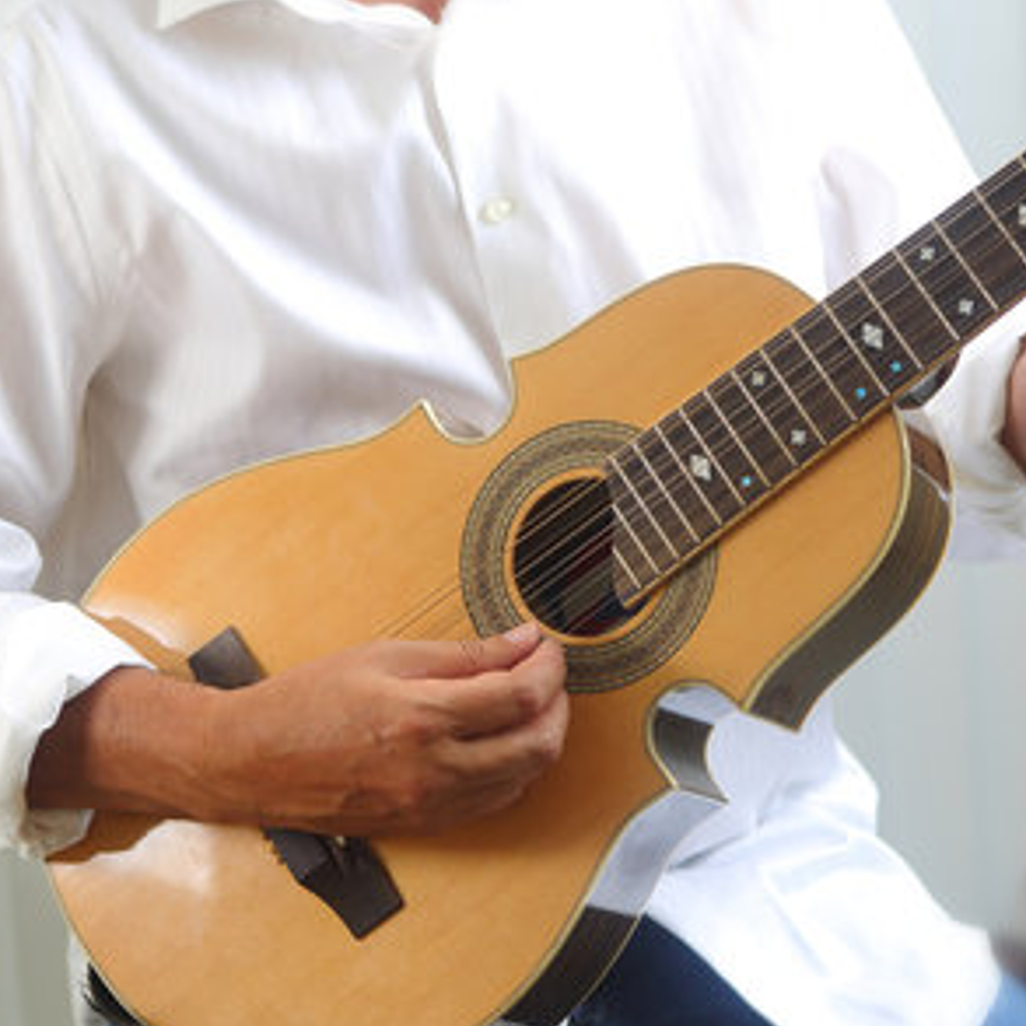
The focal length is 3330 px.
[INFO] the guitar bridge tip-to-tip length: 0.16 m
